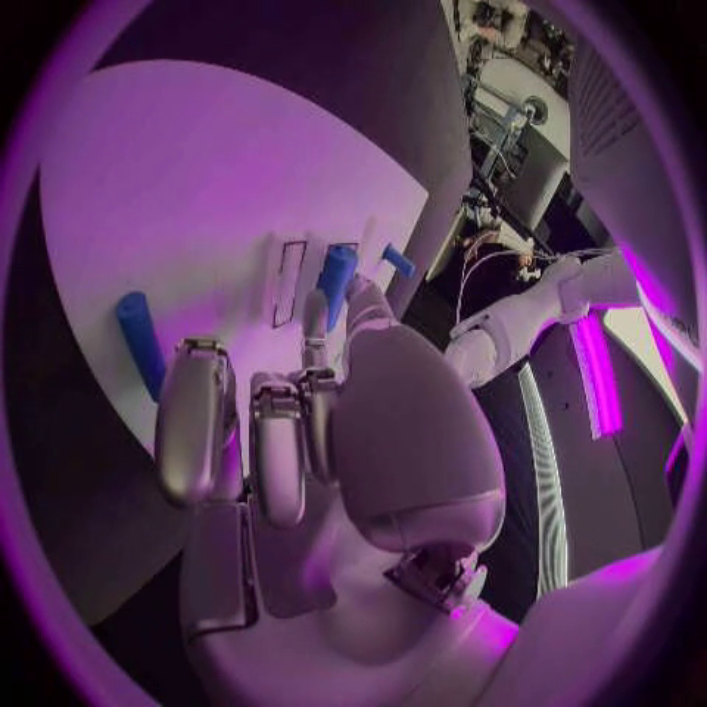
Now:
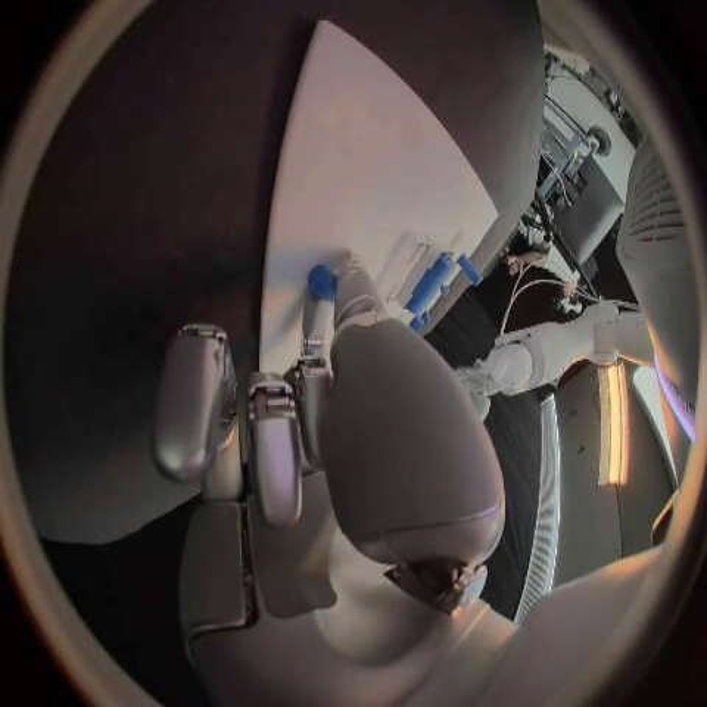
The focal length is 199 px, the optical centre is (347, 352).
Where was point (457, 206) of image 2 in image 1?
[351, 185]
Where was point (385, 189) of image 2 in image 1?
[192, 193]
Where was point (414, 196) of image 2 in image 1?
[254, 185]
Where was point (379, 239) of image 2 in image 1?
[219, 257]
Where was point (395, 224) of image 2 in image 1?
[239, 230]
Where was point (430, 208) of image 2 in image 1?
[298, 194]
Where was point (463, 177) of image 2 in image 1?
[343, 143]
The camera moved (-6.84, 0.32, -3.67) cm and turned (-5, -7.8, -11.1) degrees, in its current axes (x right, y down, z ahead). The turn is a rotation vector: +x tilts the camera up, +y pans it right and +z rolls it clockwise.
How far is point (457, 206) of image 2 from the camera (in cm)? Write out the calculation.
In image 1: (351, 185)
Lens distortion: too large to triangulate
Depth by eye ≈ 16.3 cm
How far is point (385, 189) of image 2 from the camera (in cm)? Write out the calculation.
In image 1: (192, 193)
Lens distortion: too large to triangulate
Depth by eye ≈ 9.8 cm
